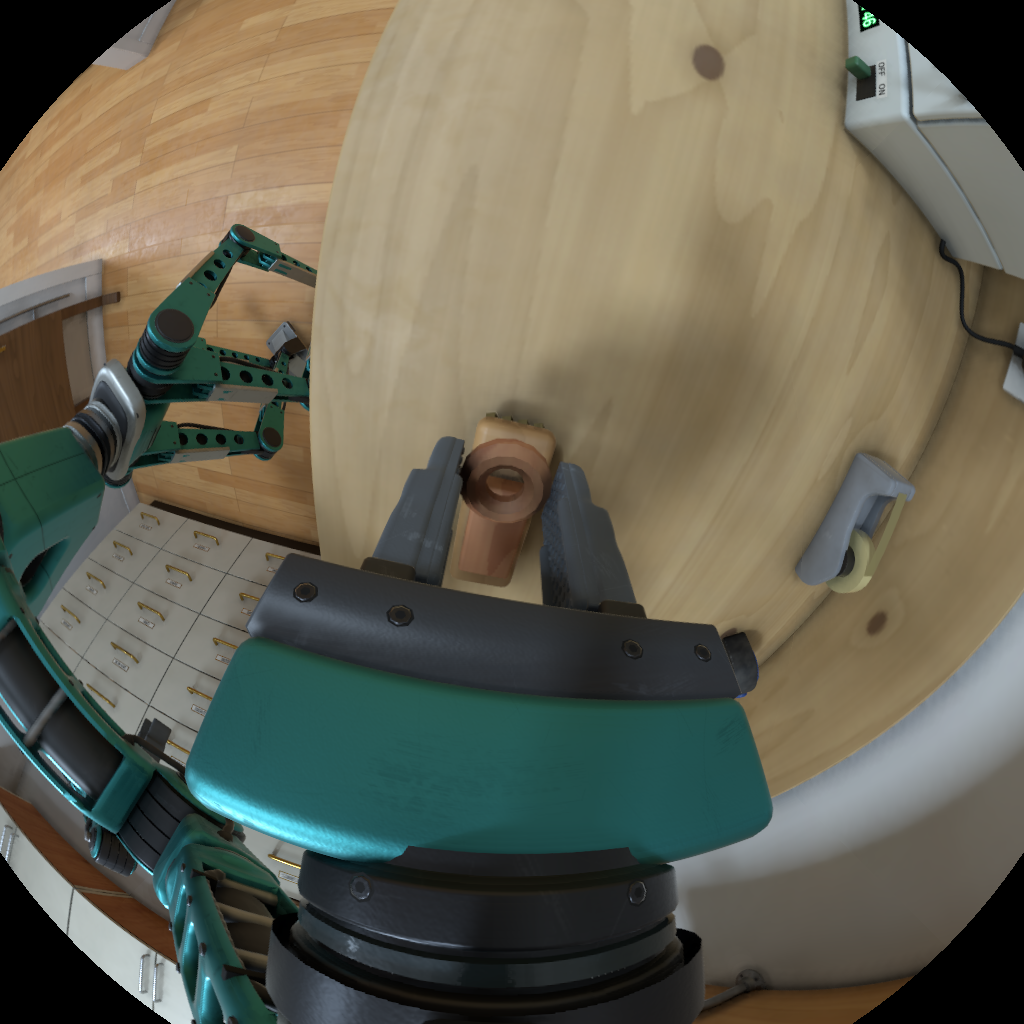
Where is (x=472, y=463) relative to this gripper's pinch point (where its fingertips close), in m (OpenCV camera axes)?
(-0.012, -0.005, -0.012)

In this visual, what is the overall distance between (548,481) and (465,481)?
0.107 ft

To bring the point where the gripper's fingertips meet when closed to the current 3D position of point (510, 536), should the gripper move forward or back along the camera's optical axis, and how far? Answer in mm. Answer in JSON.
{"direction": "forward", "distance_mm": 75}

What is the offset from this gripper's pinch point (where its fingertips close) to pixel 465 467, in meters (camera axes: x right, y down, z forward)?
(-0.015, -0.004, -0.010)

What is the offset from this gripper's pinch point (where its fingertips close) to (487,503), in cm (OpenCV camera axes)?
(-0.7, 1.0, -0.2)

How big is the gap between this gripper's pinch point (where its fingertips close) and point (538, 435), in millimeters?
66

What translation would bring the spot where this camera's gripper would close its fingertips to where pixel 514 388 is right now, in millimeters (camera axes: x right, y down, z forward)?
(4, -65, 75)

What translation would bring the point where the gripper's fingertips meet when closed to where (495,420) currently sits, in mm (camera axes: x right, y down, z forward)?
(-7, -39, 56)

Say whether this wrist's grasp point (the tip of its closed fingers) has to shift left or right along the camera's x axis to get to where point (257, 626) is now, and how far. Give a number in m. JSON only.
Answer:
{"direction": "left", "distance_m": 0.039}

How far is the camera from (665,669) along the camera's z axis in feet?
0.204

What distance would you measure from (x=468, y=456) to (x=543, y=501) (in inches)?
1.39

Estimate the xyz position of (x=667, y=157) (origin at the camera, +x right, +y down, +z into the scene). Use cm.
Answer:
(9.2, -21.0, 13.3)

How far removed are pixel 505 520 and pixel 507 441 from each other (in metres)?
0.034

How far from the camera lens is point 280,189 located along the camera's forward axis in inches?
26.30

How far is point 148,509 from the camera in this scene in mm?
1222

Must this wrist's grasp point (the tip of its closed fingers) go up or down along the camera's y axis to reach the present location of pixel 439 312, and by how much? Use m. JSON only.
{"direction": "up", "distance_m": 0.107}

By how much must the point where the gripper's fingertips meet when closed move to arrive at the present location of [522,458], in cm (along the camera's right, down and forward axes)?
(0.7, -0.6, -1.5)

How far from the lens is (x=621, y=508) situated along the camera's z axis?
0.280 m

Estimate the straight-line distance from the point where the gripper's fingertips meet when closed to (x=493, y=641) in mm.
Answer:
99

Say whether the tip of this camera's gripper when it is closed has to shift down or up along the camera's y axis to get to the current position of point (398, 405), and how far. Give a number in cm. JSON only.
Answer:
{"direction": "up", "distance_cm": 5.8}
